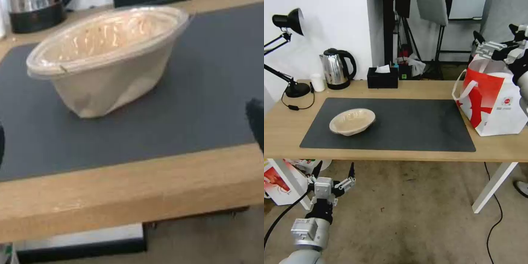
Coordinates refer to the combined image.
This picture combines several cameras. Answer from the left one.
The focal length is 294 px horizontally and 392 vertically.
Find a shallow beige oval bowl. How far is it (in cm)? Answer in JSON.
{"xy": [108, 55], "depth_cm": 29.3}
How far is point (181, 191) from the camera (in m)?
0.242
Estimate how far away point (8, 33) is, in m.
0.793
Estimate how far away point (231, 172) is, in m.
0.247
